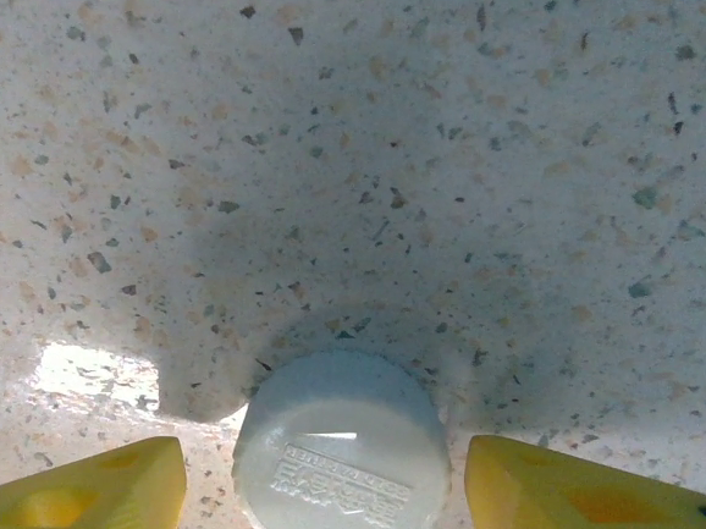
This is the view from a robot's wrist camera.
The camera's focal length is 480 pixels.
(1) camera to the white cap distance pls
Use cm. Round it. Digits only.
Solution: 9
